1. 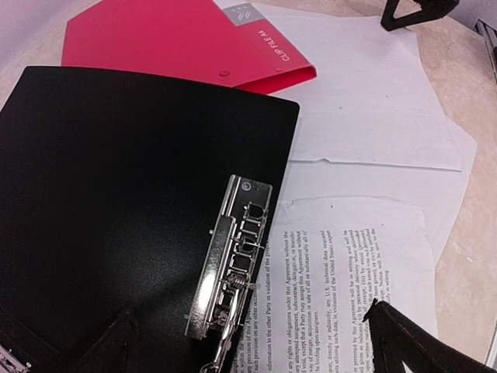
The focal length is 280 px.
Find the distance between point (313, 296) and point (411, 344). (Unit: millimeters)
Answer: 103 millimetres
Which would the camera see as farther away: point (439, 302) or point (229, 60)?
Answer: Point (229, 60)
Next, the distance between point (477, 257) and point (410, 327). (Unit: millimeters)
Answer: 170 millimetres
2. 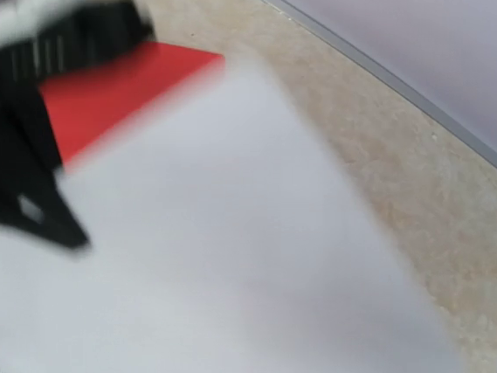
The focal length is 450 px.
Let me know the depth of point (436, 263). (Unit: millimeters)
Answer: 482 millimetres
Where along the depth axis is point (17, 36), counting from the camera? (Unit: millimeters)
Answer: 130 millimetres
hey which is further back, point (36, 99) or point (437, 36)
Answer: Point (437, 36)
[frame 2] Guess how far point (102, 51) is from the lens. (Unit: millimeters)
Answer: 130 millimetres
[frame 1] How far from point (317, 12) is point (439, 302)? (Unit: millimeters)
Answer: 350 millimetres
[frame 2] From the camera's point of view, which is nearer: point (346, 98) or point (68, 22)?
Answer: Point (68, 22)
